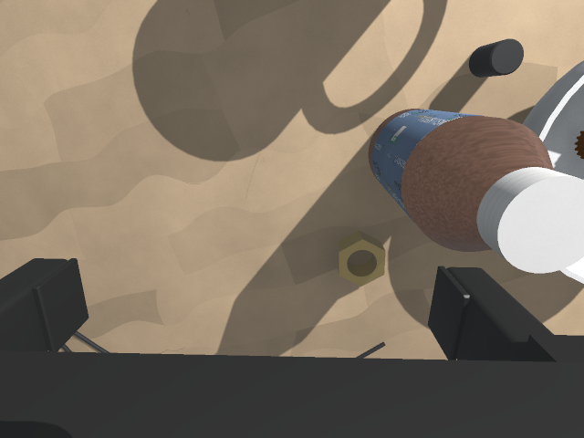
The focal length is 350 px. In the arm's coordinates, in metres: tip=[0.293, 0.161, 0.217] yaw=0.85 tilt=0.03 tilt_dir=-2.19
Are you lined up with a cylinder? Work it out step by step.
Cylinder: at (496, 58)
Spot straight below the gripper: (283, 182)
Error right in the picture ≈ 0.116 m
Error up in the picture ≈ 0.080 m
Picture right, in the arm's axes = (cos(yaw), sin(yaw)) = (cos(0.85), sin(0.85)) = (0.660, 0.751)
Picture up, in the arm's axes = (-sin(yaw), cos(yaw)) = (-0.751, 0.660)
Move = error right × picture right + error up × picture up = 0.116 × (0.660, 0.751) + 0.080 × (-0.751, 0.660) = (0.016, 0.140) m
Goal = tip + move = (0.293, 0.161) + (0.016, 0.140) = (0.309, 0.301) m
Distance to move = √(0.016² + 0.140²) = 0.141 m
Lined up (within 0.02 m)? 0.141 ≥ 0.02, so no
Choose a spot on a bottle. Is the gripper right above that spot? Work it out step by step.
Bottle: at (481, 186)
Spot straight below the gripper: (283, 182)
Error right in the picture ≈ 0.071 m
Error up in the picture ≈ 0.031 m
Picture right, in the arm's axes = (cos(yaw), sin(yaw)) = (cos(0.85), sin(0.85)) = (0.660, 0.751)
Picture up, in the arm's axes = (-sin(yaw), cos(yaw)) = (-0.751, 0.660)
Move = error right × picture right + error up × picture up = 0.071 × (0.660, 0.751) + 0.031 × (-0.751, 0.660) = (0.024, 0.074) m
Goal = tip + move = (0.293, 0.161) + (0.024, 0.074) = (0.317, 0.235) m
Distance to move = √(0.024² + 0.074²) = 0.078 m
Lined up (within 0.02 m)? 0.078 ≥ 0.02, so no
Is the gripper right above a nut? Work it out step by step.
Nut: at (363, 270)
Spot straight below the gripper: (283, 182)
Error right in the picture ≈ 0.060 m
Error up in the picture ≈ -0.062 m
Picture right, in the arm's axes = (cos(yaw), sin(yaw)) = (cos(0.85), sin(0.85)) = (0.660, 0.751)
Picture up, in the arm's axes = (-sin(yaw), cos(yaw)) = (-0.751, 0.660)
Move = error right × picture right + error up × picture up = 0.060 × (0.660, 0.751) + (-0.062) × (-0.751, 0.660) = (0.086, 0.004) m
Goal = tip + move = (0.293, 0.161) + (0.086, 0.004) = (0.379, 0.165) m
Distance to move = √(0.086² + 0.004²) = 0.086 m
Lined up (within 0.02 m)? 0.086 ≥ 0.02, so no
